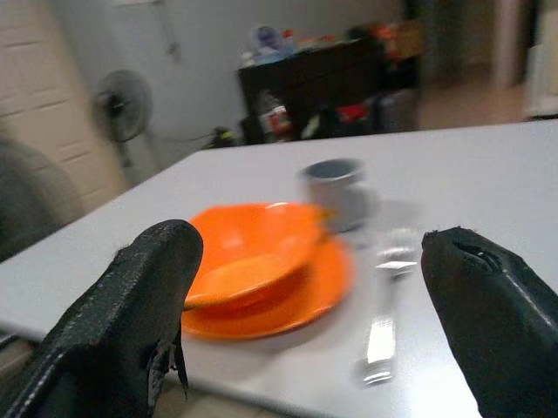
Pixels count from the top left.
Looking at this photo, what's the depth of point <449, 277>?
9 cm
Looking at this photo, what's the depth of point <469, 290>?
8 cm
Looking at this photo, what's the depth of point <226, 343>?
33 cm
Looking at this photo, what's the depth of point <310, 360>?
30 cm
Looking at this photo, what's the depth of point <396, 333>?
30 cm
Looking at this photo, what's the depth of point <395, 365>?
28 cm
